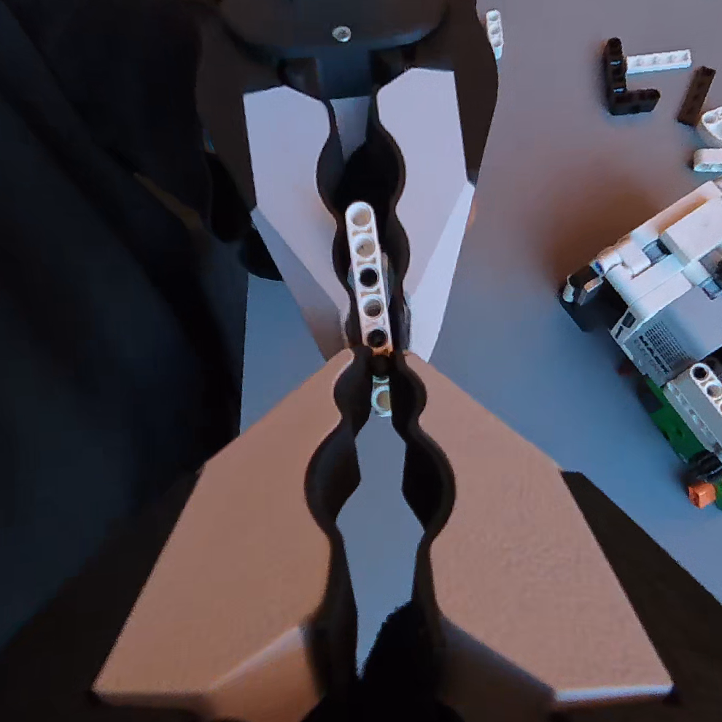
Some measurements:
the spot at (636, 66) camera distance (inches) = 13
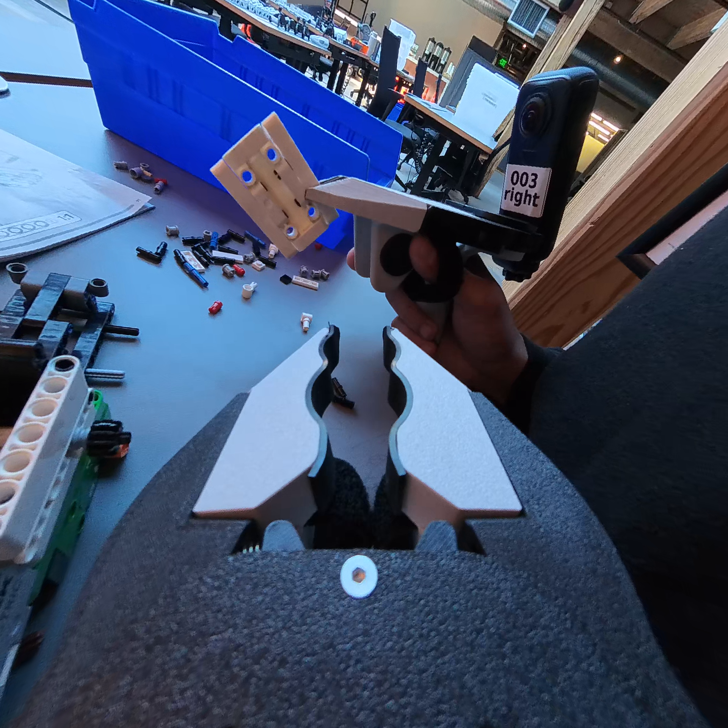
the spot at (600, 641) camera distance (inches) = 2
